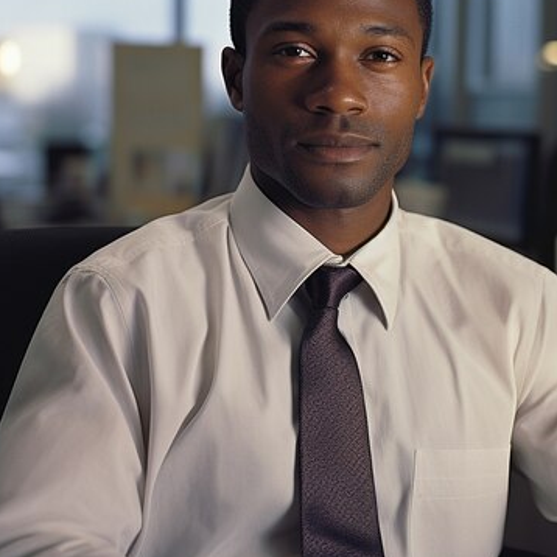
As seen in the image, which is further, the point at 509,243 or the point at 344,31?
the point at 509,243

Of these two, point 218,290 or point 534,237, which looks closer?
point 218,290

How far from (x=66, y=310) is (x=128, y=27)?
20.2ft

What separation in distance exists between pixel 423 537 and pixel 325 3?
0.56 m

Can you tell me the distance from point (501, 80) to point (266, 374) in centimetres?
409

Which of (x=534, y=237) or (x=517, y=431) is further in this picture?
(x=534, y=237)

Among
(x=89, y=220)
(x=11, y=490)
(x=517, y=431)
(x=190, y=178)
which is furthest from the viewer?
(x=89, y=220)

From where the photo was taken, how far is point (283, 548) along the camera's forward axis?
133 cm

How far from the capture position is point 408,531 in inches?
53.3

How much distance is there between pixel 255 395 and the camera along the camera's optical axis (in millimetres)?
1346

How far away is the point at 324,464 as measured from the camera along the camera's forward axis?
133 centimetres

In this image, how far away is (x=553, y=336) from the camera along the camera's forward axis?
56.6 inches

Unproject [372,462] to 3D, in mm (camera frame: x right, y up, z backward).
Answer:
(97, -190, -1367)

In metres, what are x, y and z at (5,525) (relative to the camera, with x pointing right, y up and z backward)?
(-0.24, -0.22, -1.18)

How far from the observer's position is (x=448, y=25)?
5.76 meters

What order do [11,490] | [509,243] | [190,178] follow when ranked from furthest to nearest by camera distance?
[190,178] > [509,243] > [11,490]

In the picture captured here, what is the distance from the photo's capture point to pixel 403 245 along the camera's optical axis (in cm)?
149

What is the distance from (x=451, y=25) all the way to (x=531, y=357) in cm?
446

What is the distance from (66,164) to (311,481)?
553 cm

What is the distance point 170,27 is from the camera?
734cm

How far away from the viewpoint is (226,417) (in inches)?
52.3

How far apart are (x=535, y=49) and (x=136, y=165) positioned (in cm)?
156

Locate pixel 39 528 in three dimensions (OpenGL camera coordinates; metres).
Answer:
(-0.21, -0.22, -1.18)
